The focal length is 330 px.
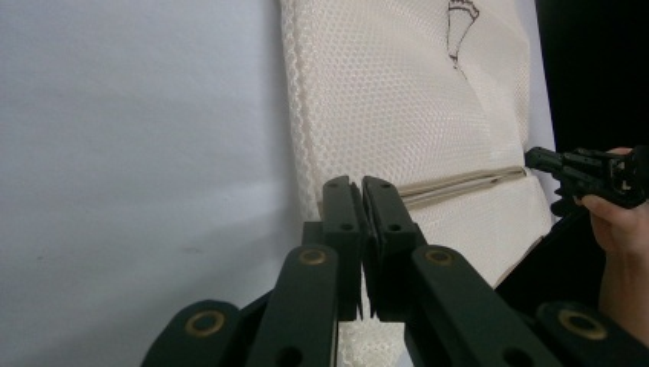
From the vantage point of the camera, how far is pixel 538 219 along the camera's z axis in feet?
1.347

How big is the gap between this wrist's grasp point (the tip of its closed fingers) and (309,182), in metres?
0.023

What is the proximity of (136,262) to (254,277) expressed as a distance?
1.70 inches

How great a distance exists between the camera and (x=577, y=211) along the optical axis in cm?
46.9

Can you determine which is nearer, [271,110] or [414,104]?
[271,110]

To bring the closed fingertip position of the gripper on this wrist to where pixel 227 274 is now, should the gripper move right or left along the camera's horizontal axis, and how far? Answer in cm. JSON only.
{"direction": "left", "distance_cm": 4.4}

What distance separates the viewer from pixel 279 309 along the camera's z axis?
0.187 feet

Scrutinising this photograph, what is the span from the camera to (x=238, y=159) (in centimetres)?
12.4

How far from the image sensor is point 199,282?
111 mm

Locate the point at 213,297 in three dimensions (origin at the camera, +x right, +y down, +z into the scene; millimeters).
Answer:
(-38, 39, 115)

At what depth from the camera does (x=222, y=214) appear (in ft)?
0.389

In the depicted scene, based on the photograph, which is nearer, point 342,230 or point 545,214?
point 342,230

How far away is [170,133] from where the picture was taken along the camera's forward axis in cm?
10.6

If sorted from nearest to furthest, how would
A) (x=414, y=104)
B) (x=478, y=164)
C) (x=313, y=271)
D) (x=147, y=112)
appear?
(x=313, y=271) → (x=147, y=112) → (x=414, y=104) → (x=478, y=164)

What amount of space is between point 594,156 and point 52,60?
0.506 metres

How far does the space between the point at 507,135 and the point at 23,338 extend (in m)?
0.398

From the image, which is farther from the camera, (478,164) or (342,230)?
(478,164)

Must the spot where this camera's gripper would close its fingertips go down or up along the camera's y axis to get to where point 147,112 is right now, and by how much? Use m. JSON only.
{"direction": "up", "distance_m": 0.029}

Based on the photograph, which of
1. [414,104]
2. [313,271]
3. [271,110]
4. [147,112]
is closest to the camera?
[313,271]

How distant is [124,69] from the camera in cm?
9.7

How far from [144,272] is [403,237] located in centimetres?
7.7

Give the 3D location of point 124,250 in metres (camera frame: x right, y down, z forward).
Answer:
(-0.058, 0.019, 0.095)

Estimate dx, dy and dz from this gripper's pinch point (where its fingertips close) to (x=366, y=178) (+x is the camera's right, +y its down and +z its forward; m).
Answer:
(0.005, -0.009, 0.003)

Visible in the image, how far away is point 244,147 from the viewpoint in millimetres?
126

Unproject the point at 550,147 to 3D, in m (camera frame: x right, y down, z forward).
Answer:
(0.365, -0.059, 0.533)

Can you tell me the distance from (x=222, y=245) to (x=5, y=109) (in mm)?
69

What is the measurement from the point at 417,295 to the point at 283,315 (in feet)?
0.095
